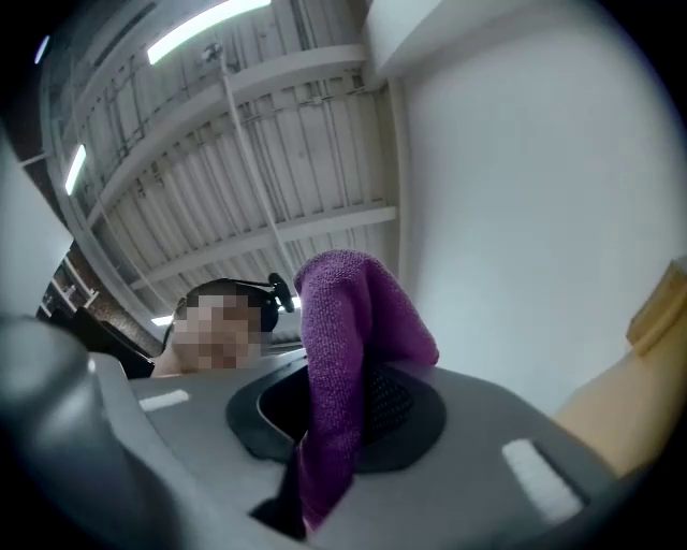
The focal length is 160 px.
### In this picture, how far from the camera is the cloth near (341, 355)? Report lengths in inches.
2.6 in

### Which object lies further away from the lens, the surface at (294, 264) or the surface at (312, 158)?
the surface at (294, 264)

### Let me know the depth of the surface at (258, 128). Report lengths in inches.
46.2 in

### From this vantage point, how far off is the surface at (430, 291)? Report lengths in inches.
57.7 in

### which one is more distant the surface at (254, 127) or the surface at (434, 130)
the surface at (254, 127)

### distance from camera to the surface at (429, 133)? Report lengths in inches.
32.9 in

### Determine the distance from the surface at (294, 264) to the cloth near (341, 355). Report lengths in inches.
85.9 in

